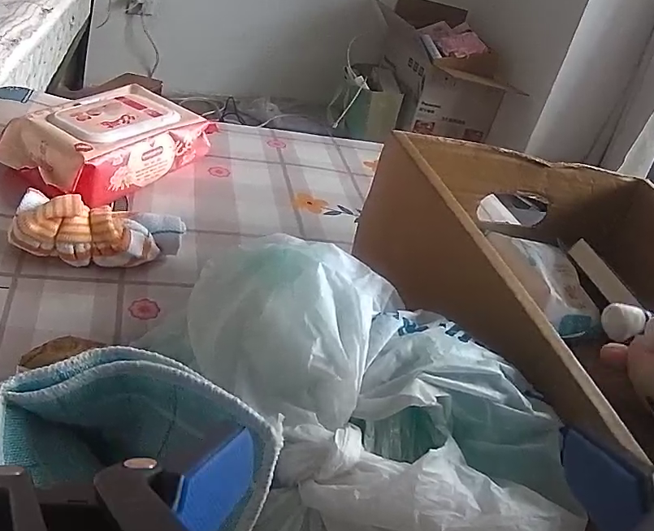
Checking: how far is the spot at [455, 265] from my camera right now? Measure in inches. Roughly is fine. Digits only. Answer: 14
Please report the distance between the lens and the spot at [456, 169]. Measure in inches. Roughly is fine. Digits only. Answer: 19
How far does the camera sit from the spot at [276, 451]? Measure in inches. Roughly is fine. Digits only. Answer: 8
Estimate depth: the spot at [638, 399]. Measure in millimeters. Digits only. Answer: 398
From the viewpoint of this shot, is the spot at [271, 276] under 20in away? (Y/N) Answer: Y.
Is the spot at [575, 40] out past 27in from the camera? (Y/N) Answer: Y.
